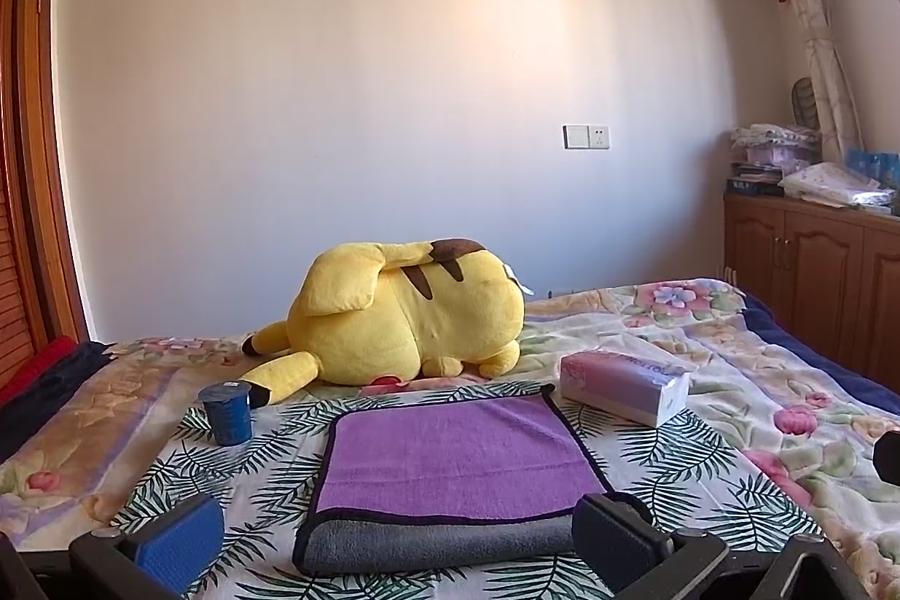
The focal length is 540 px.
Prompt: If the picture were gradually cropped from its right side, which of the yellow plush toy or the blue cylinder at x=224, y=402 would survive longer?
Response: the blue cylinder

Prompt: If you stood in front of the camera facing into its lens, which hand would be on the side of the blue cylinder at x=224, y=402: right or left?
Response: right

